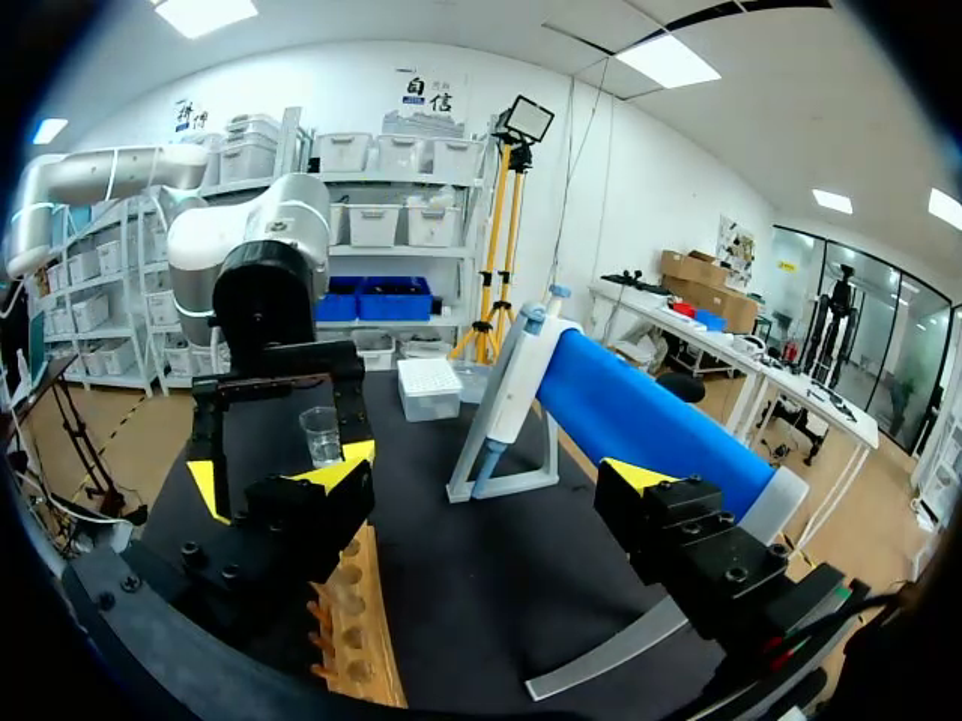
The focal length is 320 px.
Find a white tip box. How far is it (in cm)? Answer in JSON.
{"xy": [432, 388], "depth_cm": 55.3}
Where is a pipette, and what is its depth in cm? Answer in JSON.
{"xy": [520, 379], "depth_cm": 26.1}
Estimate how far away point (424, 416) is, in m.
0.56
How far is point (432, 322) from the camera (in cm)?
183.7
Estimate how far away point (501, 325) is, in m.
2.12
